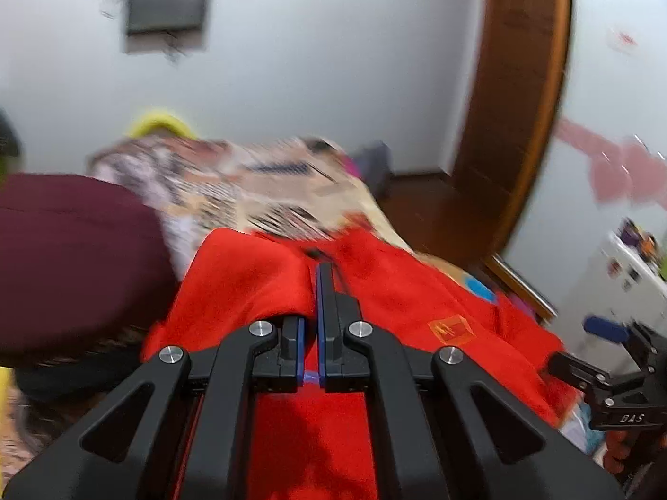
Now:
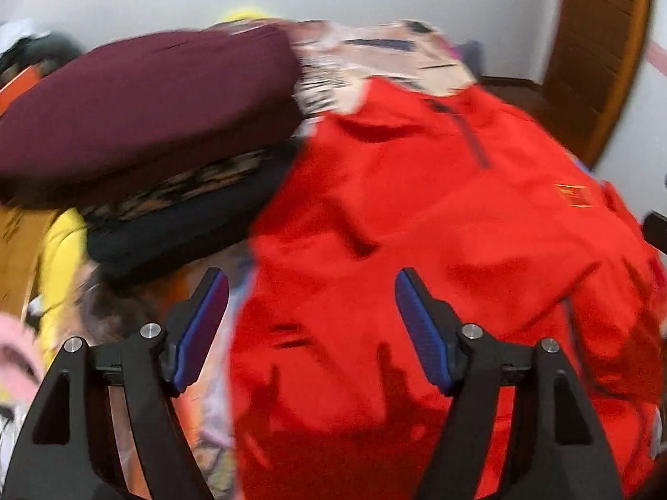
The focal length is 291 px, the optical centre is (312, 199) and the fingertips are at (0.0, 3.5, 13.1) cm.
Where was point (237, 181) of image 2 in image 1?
[130, 344]
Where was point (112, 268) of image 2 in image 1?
[37, 397]
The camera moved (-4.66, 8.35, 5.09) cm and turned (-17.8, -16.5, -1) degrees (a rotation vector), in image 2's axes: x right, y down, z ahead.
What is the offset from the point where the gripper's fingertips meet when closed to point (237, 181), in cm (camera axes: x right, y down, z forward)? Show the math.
Same point in image 1: (130, 344)
Lens distortion: too large to triangulate
Depth ≈ 26.9 cm
Right of the camera ≈ -7.1 cm
Down from the camera ≈ -1.7 cm
From the fingertips = (right, down, depth) − fingertips = (-7.1, -1.7, 26.9) − (0.0, 3.5, 13.1) = (-7.1, -5.2, 13.8) cm
Is that point where the fingertips would close? no
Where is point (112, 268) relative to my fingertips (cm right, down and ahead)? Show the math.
Same point in image 1: (37, 397)
Lens distortion: too large to triangulate
Depth ≈ 25.6 cm
Right of the camera ≈ -21.8 cm
Down from the camera ≈ 7.6 cm
From the fingertips = (right, down, depth) − fingertips = (-21.8, 7.6, 25.6) − (0.0, 3.5, 13.1) = (-21.8, 4.1, 12.5) cm
Is that point where the fingertips would close? no
